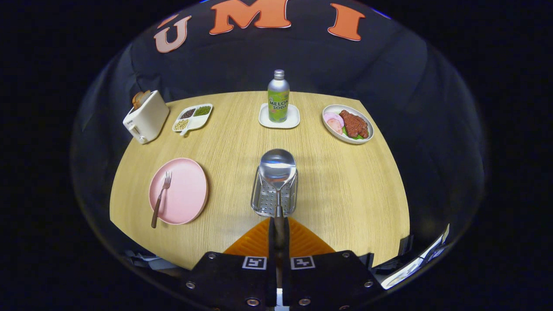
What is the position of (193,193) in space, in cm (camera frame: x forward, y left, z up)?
(31.4, 21.7, -11.0)

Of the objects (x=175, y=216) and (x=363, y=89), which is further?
(x=363, y=89)

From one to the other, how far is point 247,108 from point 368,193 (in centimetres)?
52.9

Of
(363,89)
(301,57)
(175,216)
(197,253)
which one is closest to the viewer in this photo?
(197,253)

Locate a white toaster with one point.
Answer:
(145,117)

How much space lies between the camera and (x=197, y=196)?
0.31m

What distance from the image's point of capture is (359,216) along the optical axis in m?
0.28

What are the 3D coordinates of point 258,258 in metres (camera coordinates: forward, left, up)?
(0.061, 0.011, -0.068)

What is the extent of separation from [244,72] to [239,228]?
28.97 inches

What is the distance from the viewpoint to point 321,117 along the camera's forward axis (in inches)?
19.40

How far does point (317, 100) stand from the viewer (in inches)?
22.11

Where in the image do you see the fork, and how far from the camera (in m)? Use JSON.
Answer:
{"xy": [161, 197], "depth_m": 0.292}

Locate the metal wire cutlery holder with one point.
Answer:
[266,201]

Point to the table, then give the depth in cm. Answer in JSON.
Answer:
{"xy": [345, 186], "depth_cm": 33.1}

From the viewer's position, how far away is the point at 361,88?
579 mm

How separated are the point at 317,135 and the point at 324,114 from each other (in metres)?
0.11

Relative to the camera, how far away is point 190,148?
16.10 inches

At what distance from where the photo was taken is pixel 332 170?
1.181 feet

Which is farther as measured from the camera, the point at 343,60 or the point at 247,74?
the point at 247,74

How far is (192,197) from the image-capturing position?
0.31 m

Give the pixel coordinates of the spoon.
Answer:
(277, 169)

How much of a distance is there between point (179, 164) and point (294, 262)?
42.3cm

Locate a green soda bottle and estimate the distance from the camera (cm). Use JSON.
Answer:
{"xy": [279, 98], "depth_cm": 36.7}
